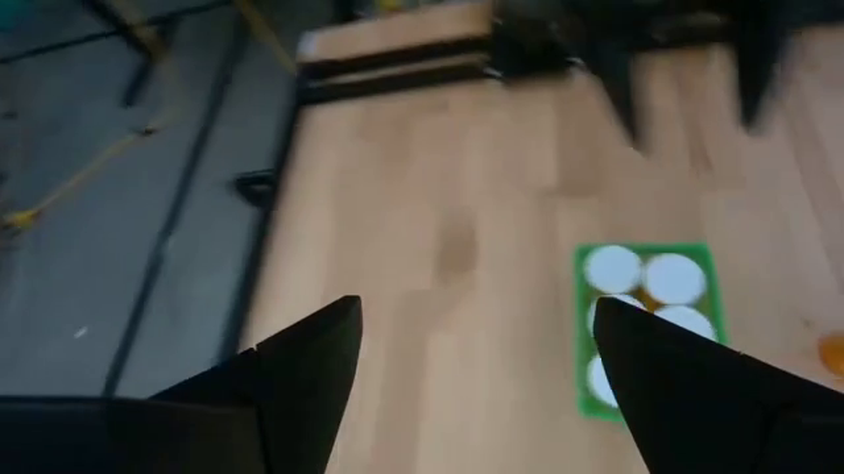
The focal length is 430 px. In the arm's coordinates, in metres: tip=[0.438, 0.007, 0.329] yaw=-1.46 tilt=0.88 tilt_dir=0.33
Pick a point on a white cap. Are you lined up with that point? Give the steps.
White cap: pixel (613, 263)
Going straight down, the gripper lands at: (530, 433)
Gap right in the image ≈ 0.091 m
Gap up in the image ≈ 0.130 m
Image right, in the arm's axes = (cos(yaw), sin(yaw)) = (cos(-1.46), sin(-1.46)) = (0.111, -0.994)
Image up, in the arm's axes = (-sin(yaw), cos(yaw)) = (0.994, 0.111)
Move = gap right × image right + gap up × image up = 0.091 × (0.111, -0.994) + 0.130 × (0.994, 0.111) = (0.139, -0.076) m
Target = tip + move = (0.438, 0.007) + (0.139, -0.076) = (0.577, -0.069) m
Length of the move = √(0.139² + (-0.076)²) = 0.158 m
Lined up (within 0.02 m)? 0.158 ≥ 0.02, so no
